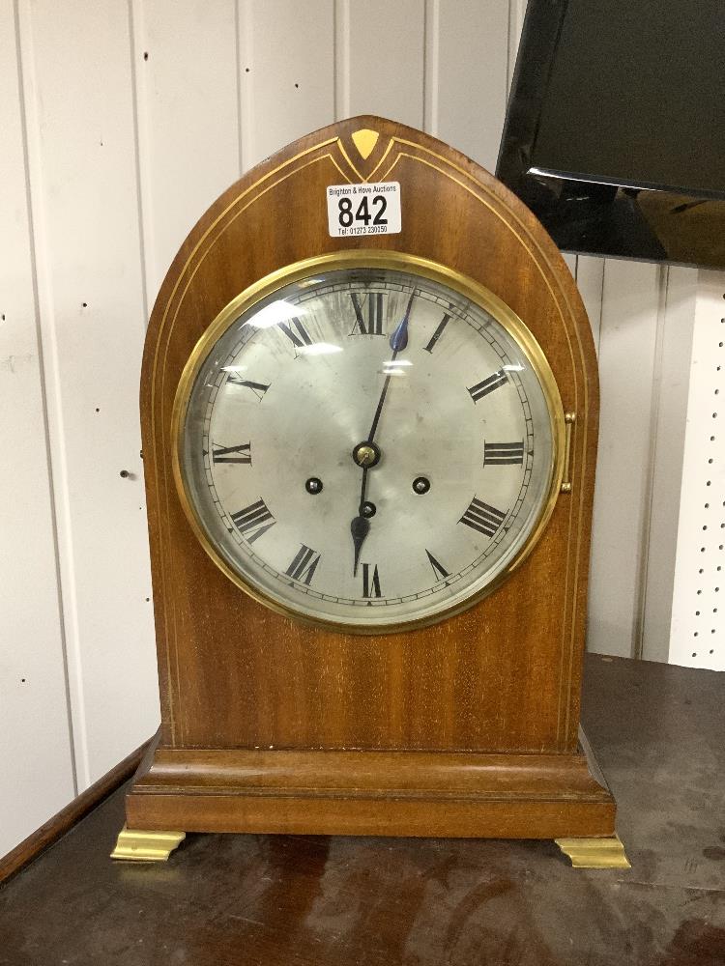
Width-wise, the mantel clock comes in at 250 millimeters.
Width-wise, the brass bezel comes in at 214 millimeters.
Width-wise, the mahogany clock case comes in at 252 millimeters.
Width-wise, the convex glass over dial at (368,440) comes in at 215 millimeters.
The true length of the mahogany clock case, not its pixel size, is 414 millimeters.
